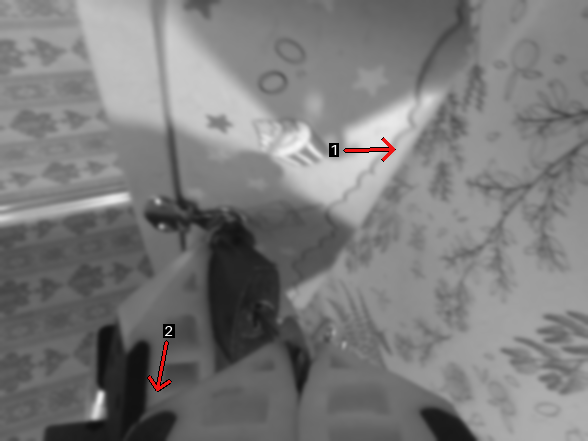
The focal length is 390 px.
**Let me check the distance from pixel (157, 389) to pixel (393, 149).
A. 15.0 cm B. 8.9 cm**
B. 8.9 cm

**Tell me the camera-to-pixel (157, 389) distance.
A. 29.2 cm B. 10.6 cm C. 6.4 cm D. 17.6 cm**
B. 10.6 cm

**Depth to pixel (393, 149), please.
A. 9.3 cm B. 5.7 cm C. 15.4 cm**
A. 9.3 cm

